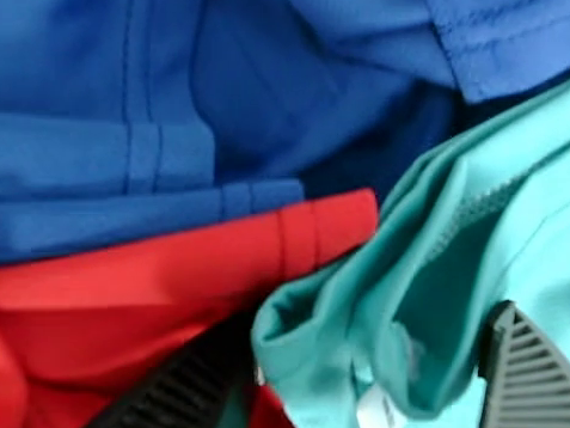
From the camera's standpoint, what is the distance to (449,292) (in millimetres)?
119

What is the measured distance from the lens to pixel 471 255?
11.8cm

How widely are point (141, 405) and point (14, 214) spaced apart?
0.039 metres

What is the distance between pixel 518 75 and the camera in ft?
0.379

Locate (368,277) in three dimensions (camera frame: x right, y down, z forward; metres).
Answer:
(0.016, 0.012, 0.103)

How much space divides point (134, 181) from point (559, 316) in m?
0.102

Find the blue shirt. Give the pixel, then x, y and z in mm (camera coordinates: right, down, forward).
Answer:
(157, 90), at (-28, -28, 122)

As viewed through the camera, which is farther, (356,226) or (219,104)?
(219,104)

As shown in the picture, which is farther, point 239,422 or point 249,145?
point 249,145

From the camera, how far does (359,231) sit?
9.4cm

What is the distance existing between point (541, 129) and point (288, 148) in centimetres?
5.5

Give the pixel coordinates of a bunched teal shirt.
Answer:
[394,318]

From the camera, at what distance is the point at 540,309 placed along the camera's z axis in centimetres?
12.8

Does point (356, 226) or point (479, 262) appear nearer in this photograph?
point (356, 226)

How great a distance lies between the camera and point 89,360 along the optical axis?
10.4cm

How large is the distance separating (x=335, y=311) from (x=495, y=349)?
34 millimetres

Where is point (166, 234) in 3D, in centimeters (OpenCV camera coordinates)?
(-2.2, 0.4, 10.0)

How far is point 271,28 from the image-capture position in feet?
0.424

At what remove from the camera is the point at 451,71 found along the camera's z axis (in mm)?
122
